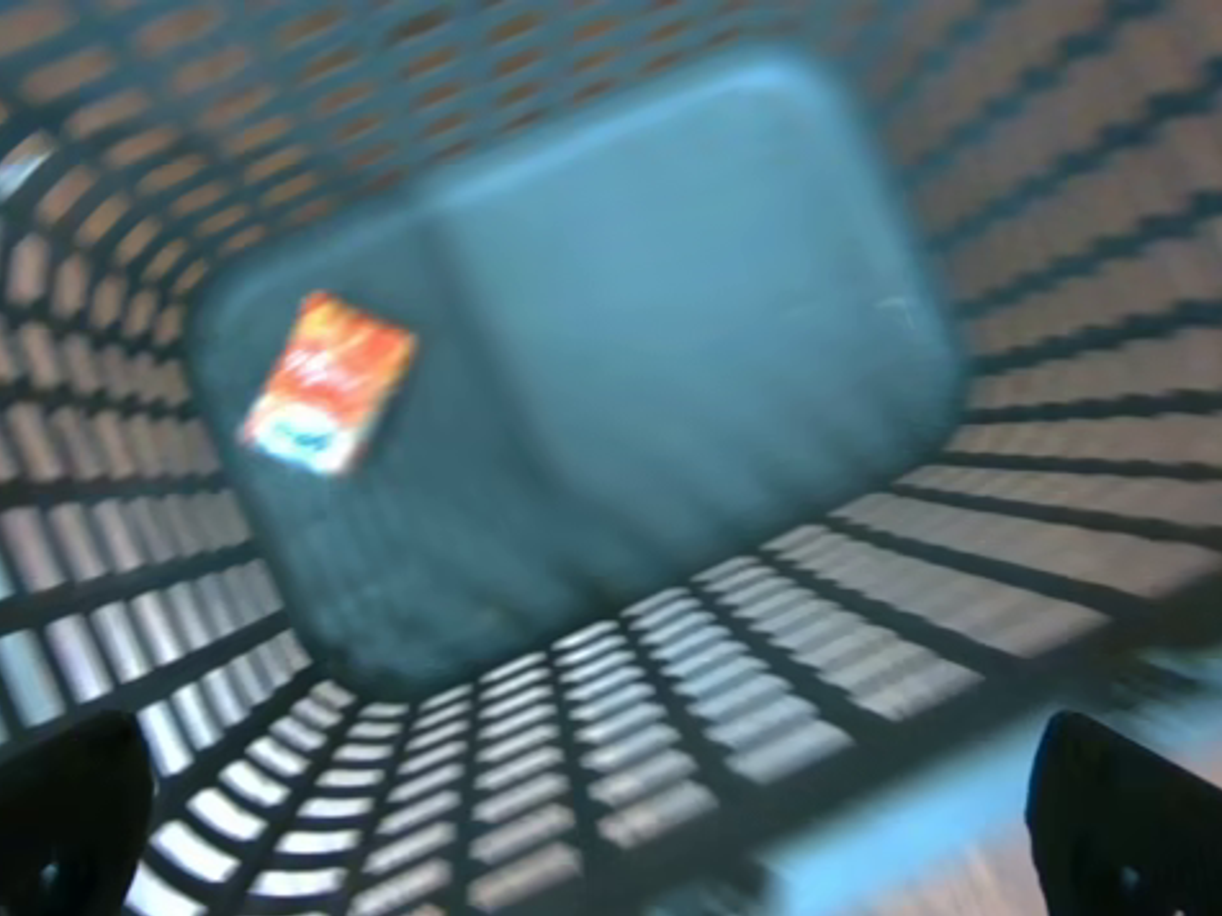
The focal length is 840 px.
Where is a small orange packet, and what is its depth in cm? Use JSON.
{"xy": [348, 356], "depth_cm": 38.3}
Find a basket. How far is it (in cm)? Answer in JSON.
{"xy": [891, 420], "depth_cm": 42.6}
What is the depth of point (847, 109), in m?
0.419
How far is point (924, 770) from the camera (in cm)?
16.8
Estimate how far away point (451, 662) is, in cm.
40.8
